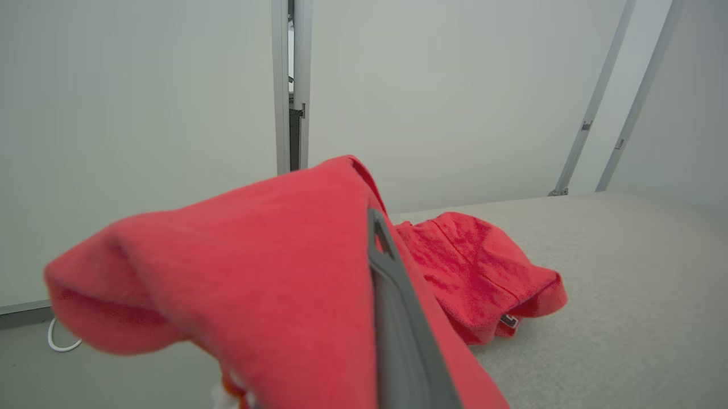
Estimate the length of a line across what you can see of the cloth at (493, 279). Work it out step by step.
True size ~ 12.2 cm
Endpoints: (453, 212), (519, 323)
Apparent size = sqrt((519 - 453)**2 + (323 - 212)**2) = 129 px
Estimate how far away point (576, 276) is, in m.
0.358
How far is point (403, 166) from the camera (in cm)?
81.4
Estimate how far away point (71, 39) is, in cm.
43.3
